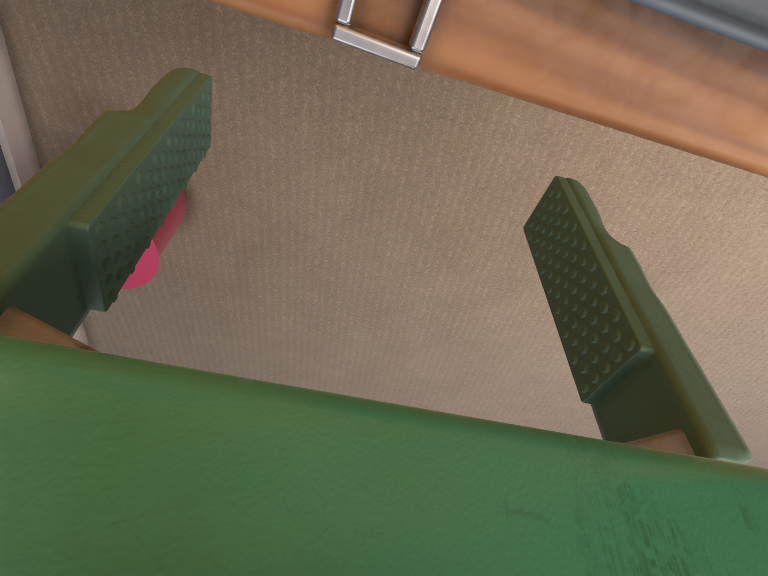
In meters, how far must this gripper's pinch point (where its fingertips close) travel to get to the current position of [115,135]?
0.074

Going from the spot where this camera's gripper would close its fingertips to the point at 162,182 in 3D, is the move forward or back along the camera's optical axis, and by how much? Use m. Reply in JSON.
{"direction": "back", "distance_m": 0.037}

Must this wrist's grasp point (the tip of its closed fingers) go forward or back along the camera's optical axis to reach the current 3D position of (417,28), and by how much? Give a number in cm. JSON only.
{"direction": "forward", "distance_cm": 11.7}

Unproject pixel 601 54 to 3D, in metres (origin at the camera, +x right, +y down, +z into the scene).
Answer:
(0.133, -0.143, 0.278)

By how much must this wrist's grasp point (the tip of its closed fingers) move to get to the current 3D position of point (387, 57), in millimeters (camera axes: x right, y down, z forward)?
(1, -97, 127)

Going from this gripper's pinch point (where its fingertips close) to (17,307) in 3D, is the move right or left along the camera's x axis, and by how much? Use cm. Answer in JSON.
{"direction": "left", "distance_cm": 5.3}

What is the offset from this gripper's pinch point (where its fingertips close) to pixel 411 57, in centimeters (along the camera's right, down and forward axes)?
(1.6, -9.7, 12.7)

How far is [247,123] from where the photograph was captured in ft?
3.896

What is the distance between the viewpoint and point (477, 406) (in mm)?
2120

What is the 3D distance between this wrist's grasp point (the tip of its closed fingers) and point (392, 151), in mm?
1141

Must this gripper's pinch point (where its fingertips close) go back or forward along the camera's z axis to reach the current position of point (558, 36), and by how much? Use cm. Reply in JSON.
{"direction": "forward", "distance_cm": 13.1}

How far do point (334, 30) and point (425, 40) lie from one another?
0.052 m

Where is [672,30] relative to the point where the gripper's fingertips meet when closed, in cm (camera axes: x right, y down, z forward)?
(17.0, -11.3, 12.7)

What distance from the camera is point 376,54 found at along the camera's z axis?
0.267 m

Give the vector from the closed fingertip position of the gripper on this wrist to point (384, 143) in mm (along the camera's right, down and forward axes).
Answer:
(1, -349, 1076)

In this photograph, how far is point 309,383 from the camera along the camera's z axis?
202.1 cm

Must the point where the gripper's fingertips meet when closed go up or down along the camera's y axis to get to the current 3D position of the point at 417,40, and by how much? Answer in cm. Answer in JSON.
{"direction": "up", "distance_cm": 10.3}

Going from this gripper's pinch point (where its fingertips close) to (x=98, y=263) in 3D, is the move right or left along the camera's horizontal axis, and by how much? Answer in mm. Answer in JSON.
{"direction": "left", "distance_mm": 51}
